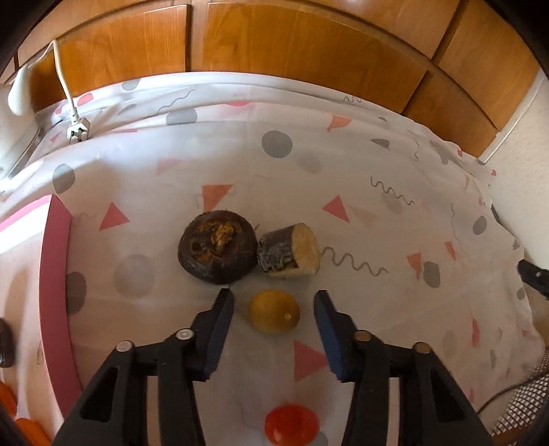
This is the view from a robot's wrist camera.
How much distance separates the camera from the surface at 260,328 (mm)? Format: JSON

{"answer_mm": 109}

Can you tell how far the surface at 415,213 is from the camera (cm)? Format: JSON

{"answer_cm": 20.7}

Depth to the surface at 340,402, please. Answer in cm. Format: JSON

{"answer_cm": 10.3}

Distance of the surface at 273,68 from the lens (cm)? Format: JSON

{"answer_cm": 24.0}

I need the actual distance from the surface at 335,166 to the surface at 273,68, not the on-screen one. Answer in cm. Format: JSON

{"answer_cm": 19.2}

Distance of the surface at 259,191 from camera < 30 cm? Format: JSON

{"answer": true}

